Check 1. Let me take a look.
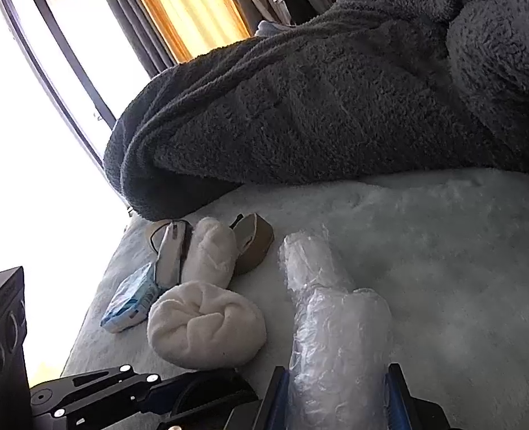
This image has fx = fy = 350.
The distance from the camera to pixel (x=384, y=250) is 21.3 centimetres.
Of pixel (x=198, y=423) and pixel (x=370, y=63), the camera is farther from pixel (x=370, y=63).
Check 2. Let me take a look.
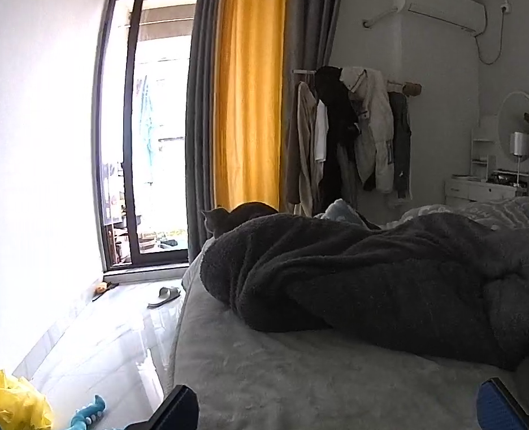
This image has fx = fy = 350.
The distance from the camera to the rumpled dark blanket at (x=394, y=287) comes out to 53.5 centimetres.
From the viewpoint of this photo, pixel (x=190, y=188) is 220.0 centimetres away.
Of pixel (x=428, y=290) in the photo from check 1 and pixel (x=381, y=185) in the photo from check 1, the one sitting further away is pixel (x=381, y=185) in the photo from check 1.
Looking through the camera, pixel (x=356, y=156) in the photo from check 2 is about 228.0 centimetres away.
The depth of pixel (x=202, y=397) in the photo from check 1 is 17.1 centimetres.
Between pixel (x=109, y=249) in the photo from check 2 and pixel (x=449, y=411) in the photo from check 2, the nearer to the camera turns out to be pixel (x=449, y=411) in the photo from check 2.
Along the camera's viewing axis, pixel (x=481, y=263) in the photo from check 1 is 16.2 centimetres out.
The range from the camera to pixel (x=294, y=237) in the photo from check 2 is 66.9 centimetres.
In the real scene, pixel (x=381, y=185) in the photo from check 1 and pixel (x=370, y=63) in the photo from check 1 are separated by 12.3 centimetres, point to point.
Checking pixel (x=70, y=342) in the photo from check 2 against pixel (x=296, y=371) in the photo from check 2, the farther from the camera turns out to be pixel (x=70, y=342) in the photo from check 2.
